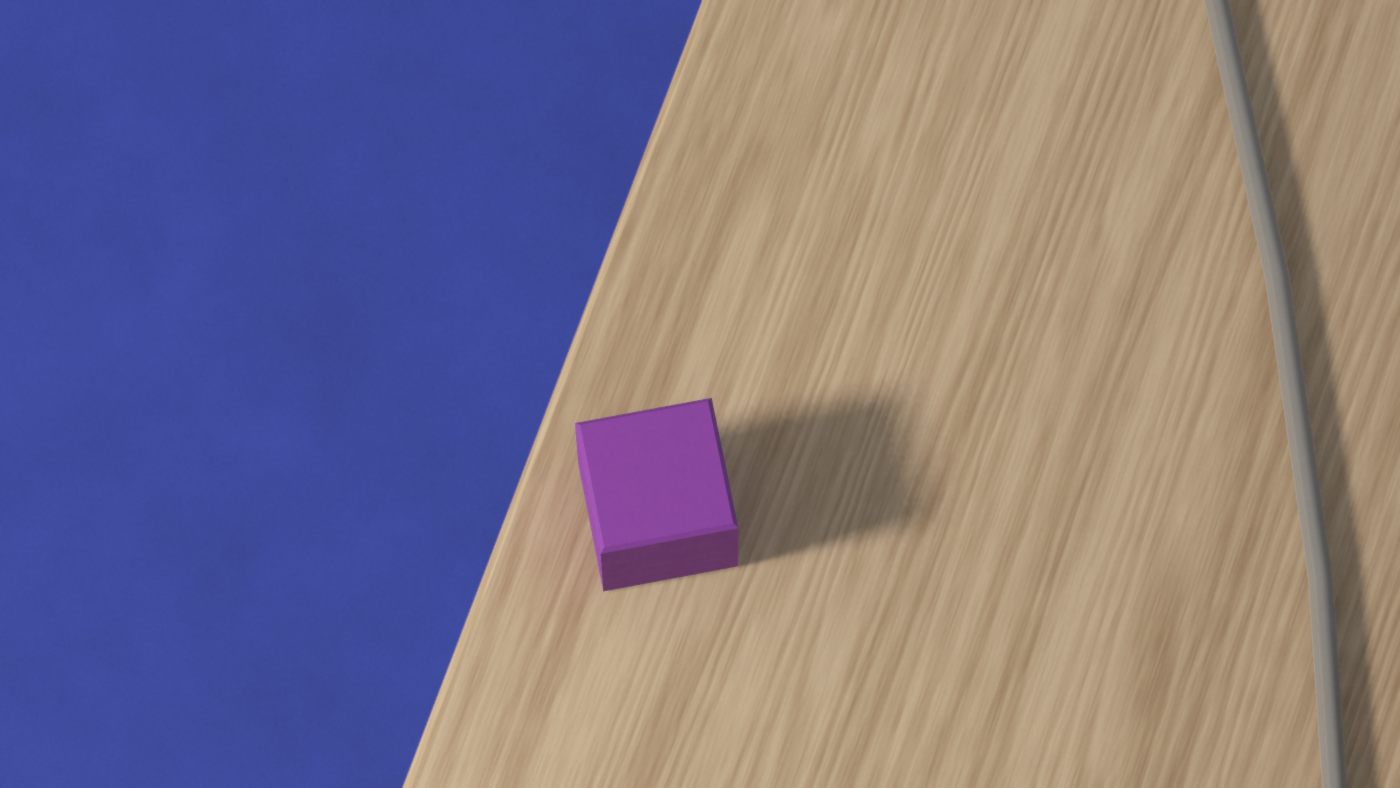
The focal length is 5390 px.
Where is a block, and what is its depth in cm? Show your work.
Location: (657, 494)
Endpoints: (642, 410), (673, 577)
Apparent span = sqrt((673 - 642)^2 + (577 - 410)^2) = 170 px
Real span ≈ 3.9 cm
Depth = focal length * real span / apparent span = 5390 * 3.9 / 170 = 123.7 cm
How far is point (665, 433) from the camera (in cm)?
117.4
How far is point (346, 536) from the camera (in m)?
2.10
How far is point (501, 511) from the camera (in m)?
2.11
